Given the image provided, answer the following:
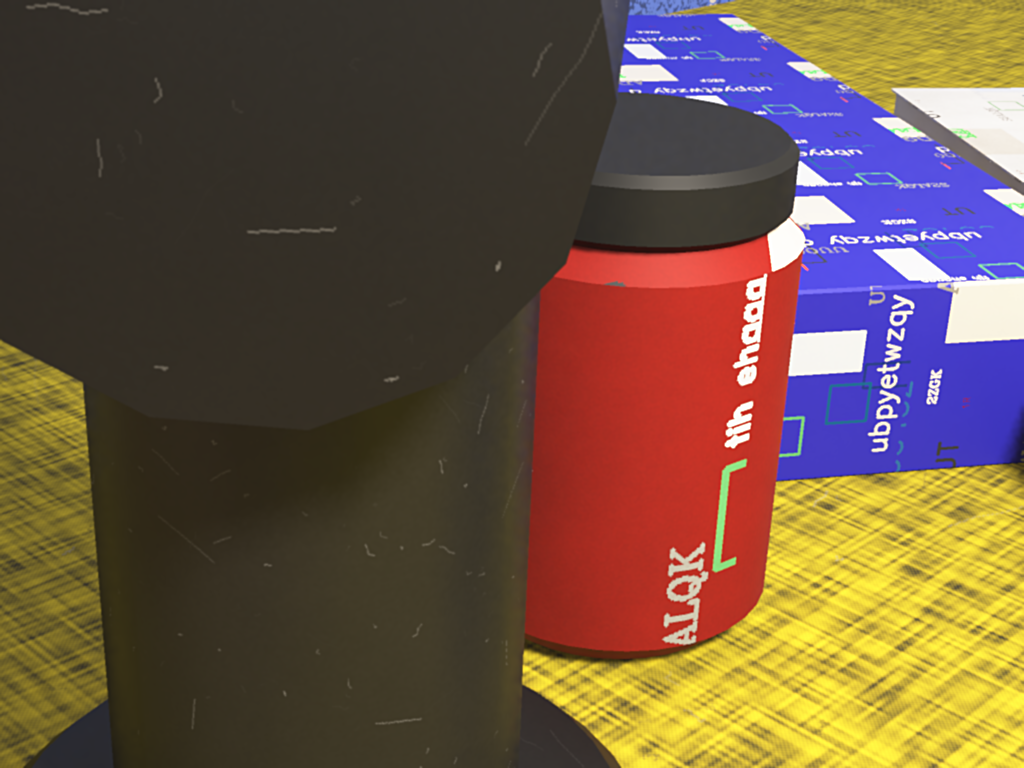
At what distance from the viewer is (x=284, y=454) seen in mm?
186

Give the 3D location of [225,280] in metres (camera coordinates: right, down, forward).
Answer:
(-0.029, -0.010, 0.164)

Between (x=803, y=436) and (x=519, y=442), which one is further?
(x=803, y=436)

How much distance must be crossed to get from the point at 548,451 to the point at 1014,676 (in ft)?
0.37

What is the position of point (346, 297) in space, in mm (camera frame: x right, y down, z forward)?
(-17, -9, 164)

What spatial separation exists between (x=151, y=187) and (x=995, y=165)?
0.52m

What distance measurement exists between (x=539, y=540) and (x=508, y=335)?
14.0cm

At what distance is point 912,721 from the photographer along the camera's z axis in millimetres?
327

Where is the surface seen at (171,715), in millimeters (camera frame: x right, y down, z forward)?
(-43, 42, 207)

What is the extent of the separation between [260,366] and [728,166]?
158 mm

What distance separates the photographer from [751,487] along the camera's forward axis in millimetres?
333

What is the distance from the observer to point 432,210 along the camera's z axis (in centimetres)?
15.9

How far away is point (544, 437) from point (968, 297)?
14.2cm

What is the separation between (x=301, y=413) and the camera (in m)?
0.17

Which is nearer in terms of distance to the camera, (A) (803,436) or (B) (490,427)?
(B) (490,427)

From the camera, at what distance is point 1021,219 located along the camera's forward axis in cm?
45.3

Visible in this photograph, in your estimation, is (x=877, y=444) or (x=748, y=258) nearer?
(x=748, y=258)

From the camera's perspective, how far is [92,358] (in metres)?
0.17

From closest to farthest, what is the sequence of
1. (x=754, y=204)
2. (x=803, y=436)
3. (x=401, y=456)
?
(x=401, y=456) → (x=754, y=204) → (x=803, y=436)

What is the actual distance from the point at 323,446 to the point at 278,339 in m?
0.02

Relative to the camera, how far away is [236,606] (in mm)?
195

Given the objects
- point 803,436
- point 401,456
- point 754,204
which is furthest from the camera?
point 803,436

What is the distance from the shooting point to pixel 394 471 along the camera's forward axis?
7.49 inches
